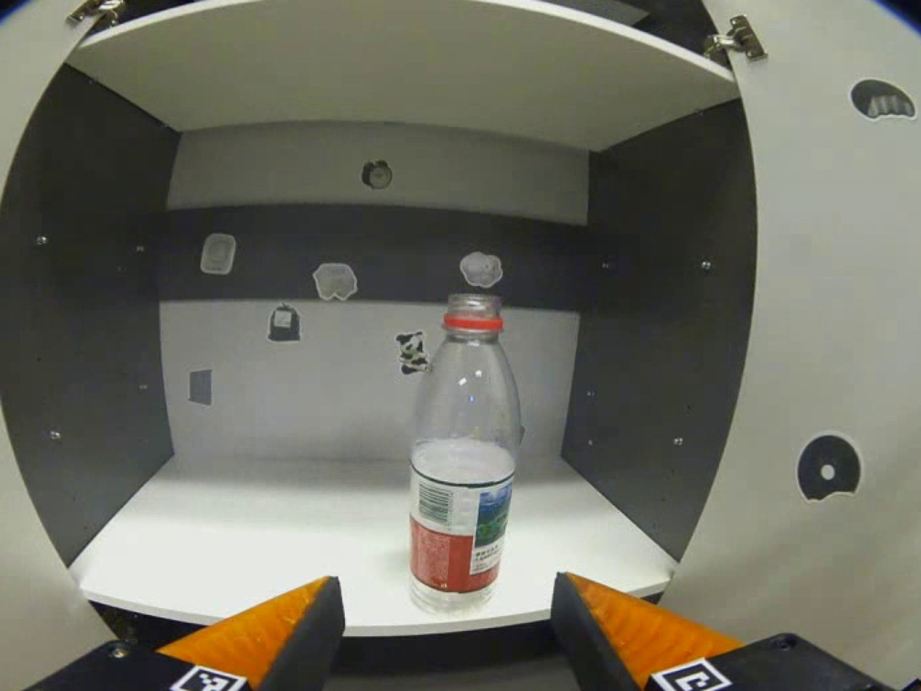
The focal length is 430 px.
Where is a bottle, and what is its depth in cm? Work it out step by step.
Location: (468, 431)
Edge pixels: (412, 449), (515, 457)
Size in pixels = √((515 − 412)² + (457 − 449)²) = 103 px
Physical size ≈ 5.4 cm
Depth = focal length × physical size / size in pixels = 430 × 5.4 / 103 = 22.5 cm
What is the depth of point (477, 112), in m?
0.37
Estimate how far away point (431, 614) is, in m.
0.25
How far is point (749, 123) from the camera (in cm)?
18.2
